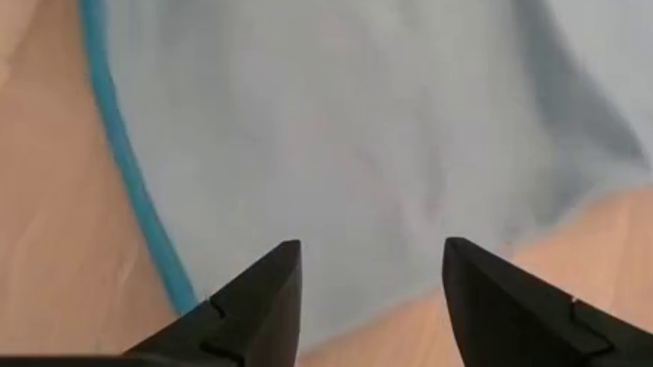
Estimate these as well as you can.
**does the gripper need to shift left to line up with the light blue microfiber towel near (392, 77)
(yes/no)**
no

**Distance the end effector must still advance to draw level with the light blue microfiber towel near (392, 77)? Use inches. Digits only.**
3.6

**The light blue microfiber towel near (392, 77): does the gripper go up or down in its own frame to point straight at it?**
up

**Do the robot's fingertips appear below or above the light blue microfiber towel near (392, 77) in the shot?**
below

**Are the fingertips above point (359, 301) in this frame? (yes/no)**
yes

